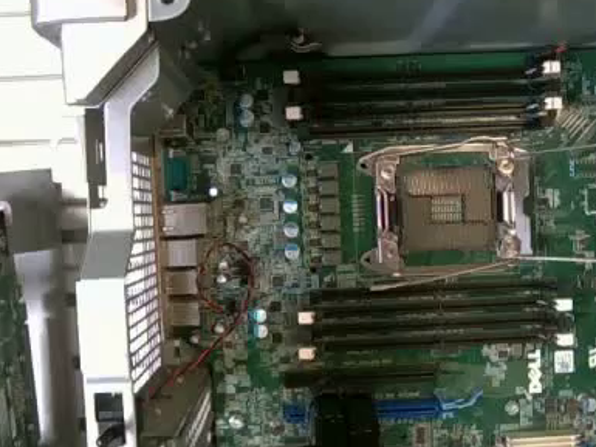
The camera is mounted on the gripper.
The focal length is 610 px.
- Distance (point [345, 302], the motherboard at [267, 211]): 7.0 centimetres
- deeper of the CPU socket and point [102, 269]: the CPU socket
- point [191, 204] distance from viewpoint: 32.8 centimetres
- camera range to point [58, 423]: 37.3 centimetres
